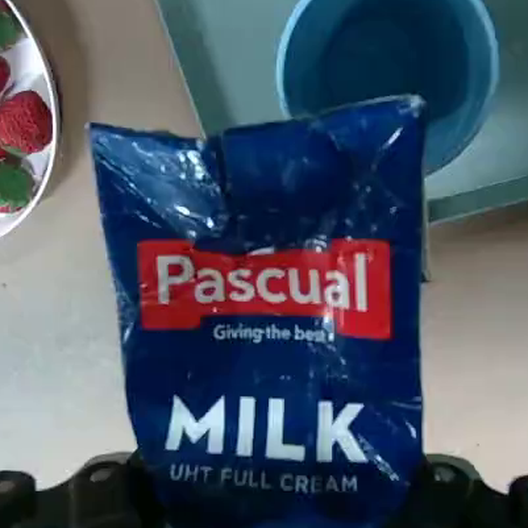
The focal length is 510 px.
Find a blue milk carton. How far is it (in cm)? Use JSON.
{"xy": [270, 327], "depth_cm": 10.2}
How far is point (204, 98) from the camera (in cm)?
29.1
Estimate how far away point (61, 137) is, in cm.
30.8
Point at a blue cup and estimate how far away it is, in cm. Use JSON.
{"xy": [387, 58], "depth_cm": 27.2}
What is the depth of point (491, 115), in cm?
28.4
